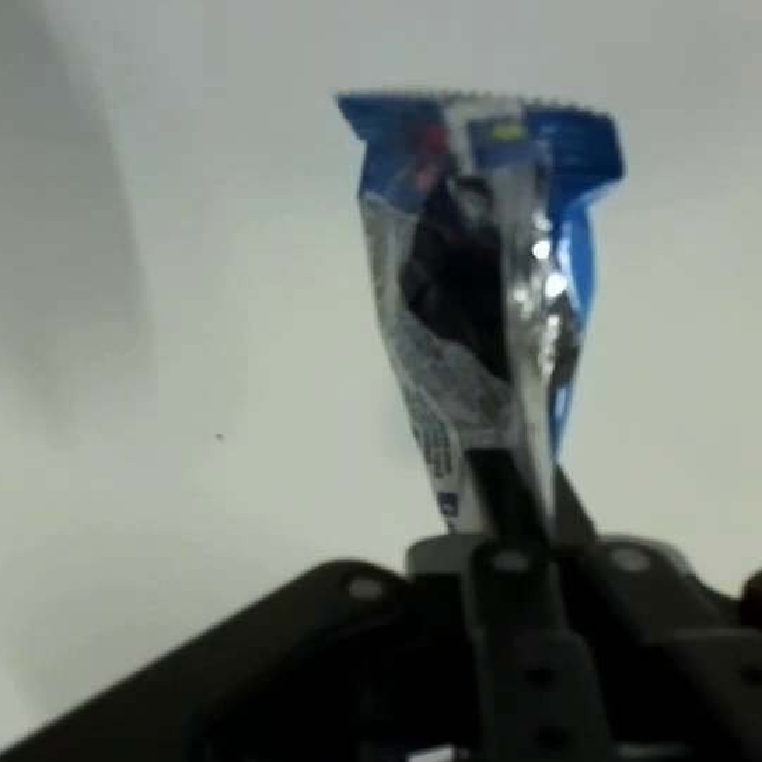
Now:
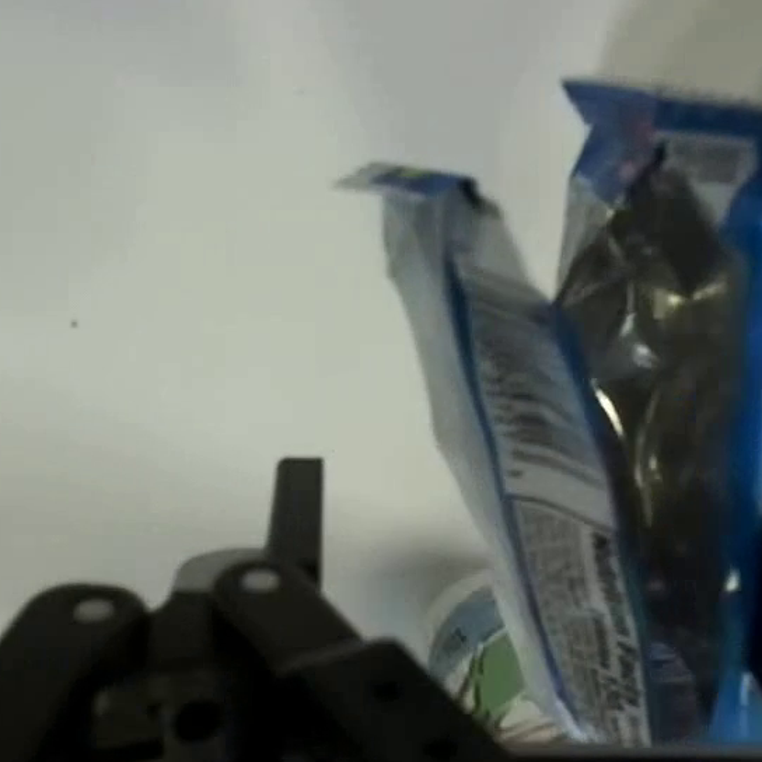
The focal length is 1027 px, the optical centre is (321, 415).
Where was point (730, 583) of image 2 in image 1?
moved
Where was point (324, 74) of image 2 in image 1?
hidden
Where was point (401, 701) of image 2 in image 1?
on the gripper
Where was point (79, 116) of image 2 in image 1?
[214, 215]
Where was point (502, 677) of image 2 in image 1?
out of view
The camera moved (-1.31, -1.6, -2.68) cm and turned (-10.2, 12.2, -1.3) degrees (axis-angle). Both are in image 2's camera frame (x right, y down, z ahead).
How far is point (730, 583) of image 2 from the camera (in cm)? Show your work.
Match in image 1: it moved, so can't triangulate
Estimated depth ≈ 13.6 cm
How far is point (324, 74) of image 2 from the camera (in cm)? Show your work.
Match in image 1: hidden, so can't triangulate
Estimated depth ≈ 22.6 cm
